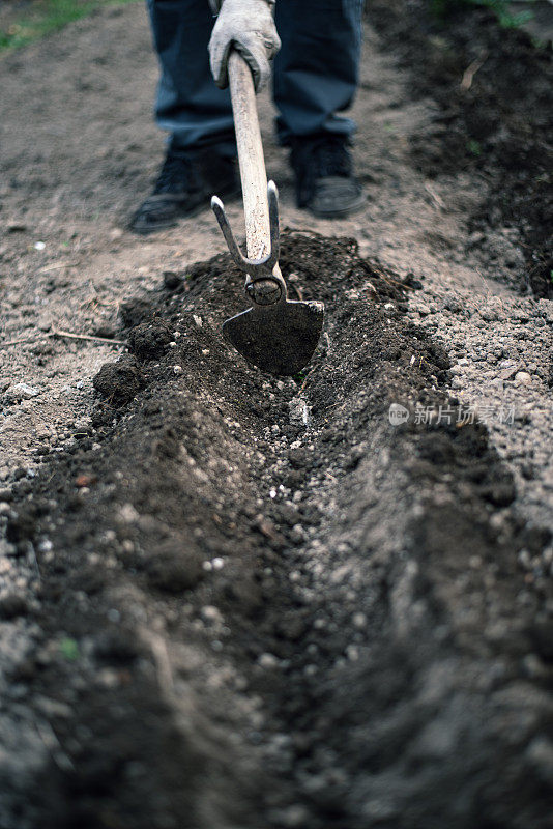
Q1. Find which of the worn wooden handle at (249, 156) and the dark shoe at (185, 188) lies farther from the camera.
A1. dark shoe

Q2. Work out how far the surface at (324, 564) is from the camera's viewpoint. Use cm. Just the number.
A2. 77

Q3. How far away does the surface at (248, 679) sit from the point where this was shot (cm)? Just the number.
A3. 69

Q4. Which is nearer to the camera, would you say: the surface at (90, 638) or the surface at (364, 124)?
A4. surface at (90, 638)

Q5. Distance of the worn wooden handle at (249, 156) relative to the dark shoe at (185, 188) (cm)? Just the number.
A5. 39

